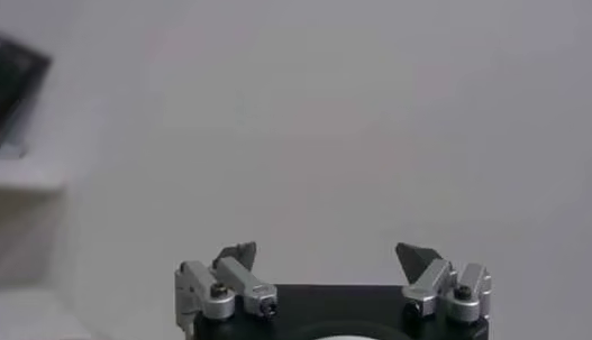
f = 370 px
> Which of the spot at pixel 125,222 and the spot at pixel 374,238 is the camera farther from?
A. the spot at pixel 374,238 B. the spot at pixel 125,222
B. the spot at pixel 125,222
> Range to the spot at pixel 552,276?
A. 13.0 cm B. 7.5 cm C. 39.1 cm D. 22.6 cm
C. 39.1 cm
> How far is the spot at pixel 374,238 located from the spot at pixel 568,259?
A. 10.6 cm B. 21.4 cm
B. 21.4 cm
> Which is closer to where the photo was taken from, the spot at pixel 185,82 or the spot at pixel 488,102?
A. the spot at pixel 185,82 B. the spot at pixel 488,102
B. the spot at pixel 488,102
